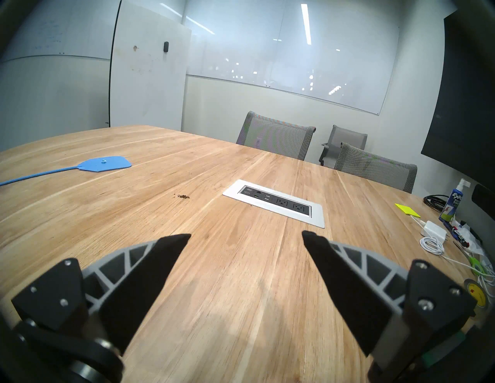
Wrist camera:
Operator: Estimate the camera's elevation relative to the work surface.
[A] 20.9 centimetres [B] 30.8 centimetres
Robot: A
